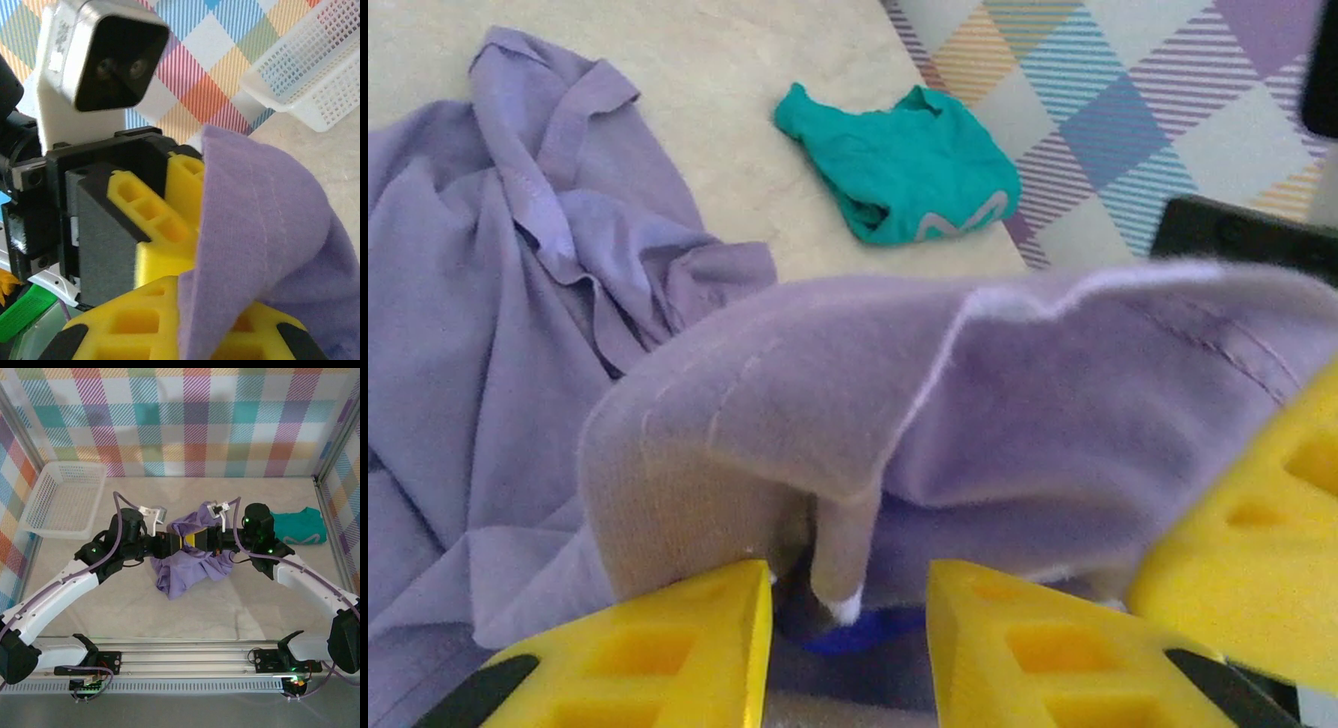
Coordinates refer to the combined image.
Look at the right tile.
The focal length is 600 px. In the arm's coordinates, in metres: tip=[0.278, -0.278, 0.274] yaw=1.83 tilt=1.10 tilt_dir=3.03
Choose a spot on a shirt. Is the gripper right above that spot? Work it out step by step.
Shirt: pixel (505, 304)
Going straight down, the gripper lands at: (849, 590)
Error right in the image ≈ -0.058 m
Error up in the image ≈ 0.152 m
Image right, in the arm's axes = (cos(yaw), sin(yaw)) = (cos(1.83), sin(1.83)) = (-0.256, 0.967)
Image up, in the arm's axes = (-sin(yaw), cos(yaw)) = (-0.967, -0.256)
Move = error right · image right + error up · image up = -0.058 · (-0.256, 0.967) + 0.152 · (-0.967, -0.256) = (-0.132, -0.095) m
New position = tip + move = (0.278, -0.278) + (-0.132, -0.095) = (0.146, -0.373) m
Length of the move = √((-0.132)² + (-0.095)²) = 0.163 m
Lined up (within 0.02 m)? 0.163 ≥ 0.02, so no
